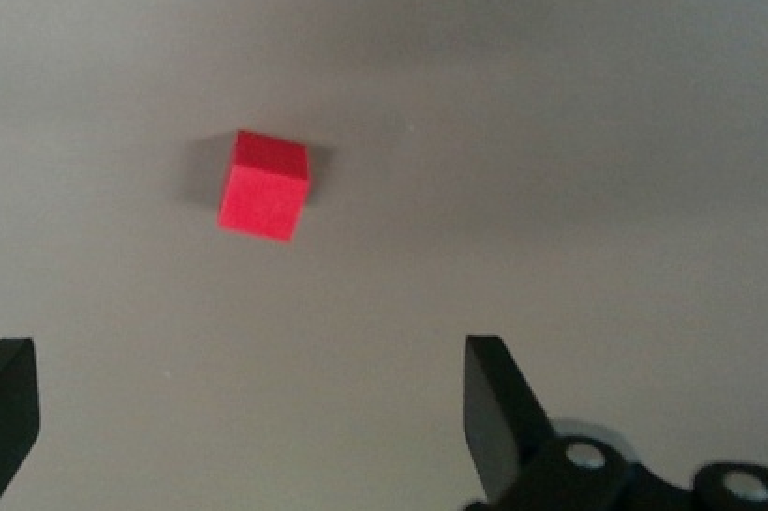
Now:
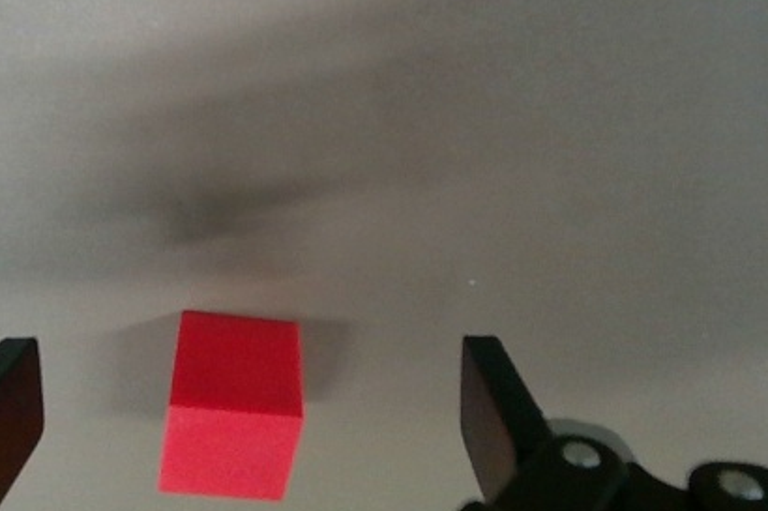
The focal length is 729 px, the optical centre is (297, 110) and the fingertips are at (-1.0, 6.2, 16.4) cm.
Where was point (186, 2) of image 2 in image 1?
out of view
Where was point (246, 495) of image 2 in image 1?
[269, 235]
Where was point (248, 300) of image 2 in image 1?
[278, 128]
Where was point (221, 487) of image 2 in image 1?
[255, 228]
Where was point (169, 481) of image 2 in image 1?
[224, 222]
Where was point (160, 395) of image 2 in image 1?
[217, 180]
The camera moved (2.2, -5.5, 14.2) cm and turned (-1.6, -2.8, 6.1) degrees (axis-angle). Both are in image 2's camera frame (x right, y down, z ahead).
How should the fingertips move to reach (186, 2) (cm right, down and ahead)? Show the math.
Match in image 1: out of view, so can't triangulate
Depth by eye ≈ 16.3 cm
Right of the camera = (x - centre x) × depth / focal length = (186 - 297) × 16.3 / 729 = -2.5 cm
Down from the camera = (y - centre y) × depth / focal length = (2 - 110) × 16.3 / 729 = -2.4 cm
Offset = (right, down, depth) - fingertips = (-2.5, -2.4, 16.3) - (-1.0, 6.2, 16.4) = (-1.5, -8.6, -0.1) cm
If I closed now, would that point be between the fingertips? no
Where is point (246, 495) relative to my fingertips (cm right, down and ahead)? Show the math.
Match in image 1: (269, 235)
Lens distortion: small
Without the rotation = (269, 235) rotated by (1.6, 2.8, -6.1) degrees = (317, 215)
Parallax in y = 215 - 495 = -280 px
Pixels from centre = 215 - 110 = 105 px
Depth = (focal length × move down - pixels from centre × move ahead) / parallax = (729 × (-5.5) - 105 × 14.2) / (-280) = (-4009.5 - 1491) / (-280) = -5500.5 / (-280) = 19.6 cm
Right of the camera = (x - centre x) × depth / focal length = (246 - 297) × 19.6 / 729 = -1.4 cm
Down from the camera = (y - centre y) × depth / focal length = (495 - 110) × 19.6 / 729 = 10.4 cm
Offset = (right, down, depth) - fingertips = (-1.4, 10.4, 19.6) - (-1.0, 6.2, 16.4) = (-0.4, 4.2, 3.2) cm
If I closed now, would that point be between the fingertips? no
